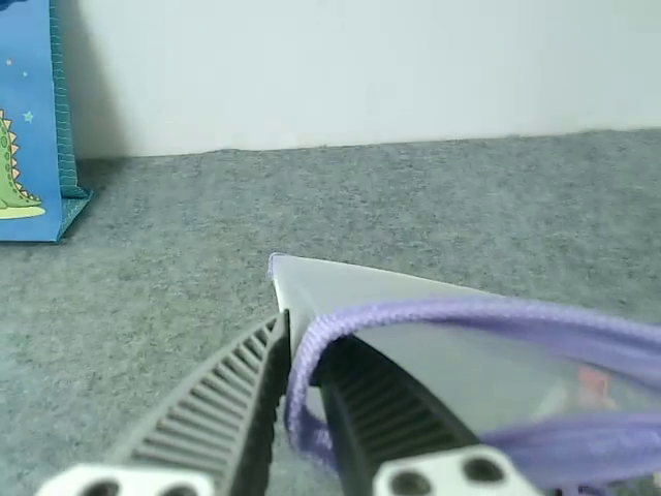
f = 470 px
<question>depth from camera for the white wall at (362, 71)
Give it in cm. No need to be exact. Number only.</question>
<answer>47</answer>
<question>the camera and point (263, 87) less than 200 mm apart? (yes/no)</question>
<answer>No</answer>
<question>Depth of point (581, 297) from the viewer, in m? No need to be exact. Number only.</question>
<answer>0.35</answer>
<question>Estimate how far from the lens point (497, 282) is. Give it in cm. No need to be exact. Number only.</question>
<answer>36</answer>
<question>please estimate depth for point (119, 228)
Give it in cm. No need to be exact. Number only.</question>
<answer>43</answer>
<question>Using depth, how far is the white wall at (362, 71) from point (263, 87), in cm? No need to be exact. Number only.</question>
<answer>10</answer>
